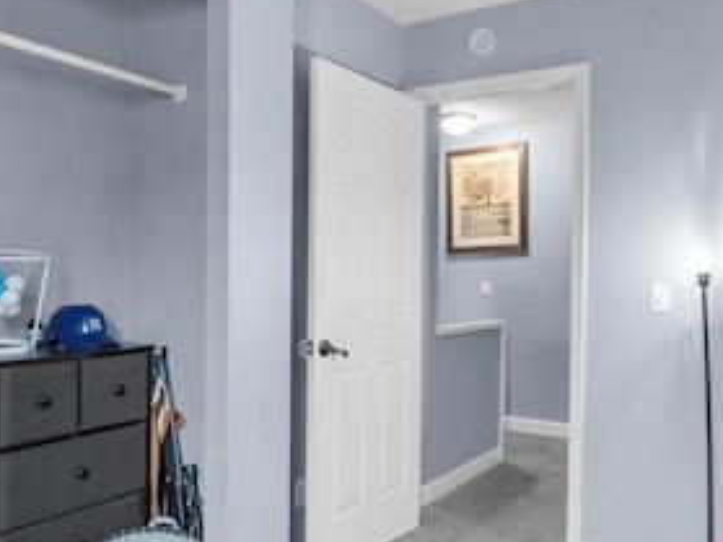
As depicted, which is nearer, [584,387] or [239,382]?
[239,382]

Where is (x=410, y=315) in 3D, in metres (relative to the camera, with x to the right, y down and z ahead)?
(0.25, 0.22, 3.32)

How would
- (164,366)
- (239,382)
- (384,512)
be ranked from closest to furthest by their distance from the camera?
1. (239,382)
2. (164,366)
3. (384,512)

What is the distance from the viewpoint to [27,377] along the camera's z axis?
2.10m

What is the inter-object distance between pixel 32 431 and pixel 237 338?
660 millimetres

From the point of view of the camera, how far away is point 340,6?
3.12m

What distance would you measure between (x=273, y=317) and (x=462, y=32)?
1869 millimetres

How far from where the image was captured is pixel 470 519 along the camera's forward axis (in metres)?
3.50

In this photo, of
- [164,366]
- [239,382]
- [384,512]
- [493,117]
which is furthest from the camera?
[493,117]

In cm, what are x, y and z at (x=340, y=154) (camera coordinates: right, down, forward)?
(-8, -50, 291)

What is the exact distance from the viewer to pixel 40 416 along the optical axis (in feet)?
6.98

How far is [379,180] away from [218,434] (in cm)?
144

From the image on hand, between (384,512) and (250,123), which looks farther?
(384,512)

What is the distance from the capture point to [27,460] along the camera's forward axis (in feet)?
6.86

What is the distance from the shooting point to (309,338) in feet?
9.23

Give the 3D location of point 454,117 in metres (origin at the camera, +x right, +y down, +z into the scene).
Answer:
(0.66, -1.06, 4.70)

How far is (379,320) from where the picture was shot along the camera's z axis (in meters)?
3.13

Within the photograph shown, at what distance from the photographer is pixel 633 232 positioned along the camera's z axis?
2.85 meters

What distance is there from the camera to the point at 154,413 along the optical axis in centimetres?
254

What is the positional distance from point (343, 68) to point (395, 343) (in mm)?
1263

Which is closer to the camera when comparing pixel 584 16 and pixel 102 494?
pixel 102 494

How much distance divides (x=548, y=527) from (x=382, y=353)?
1272 millimetres

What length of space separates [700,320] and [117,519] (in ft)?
7.61
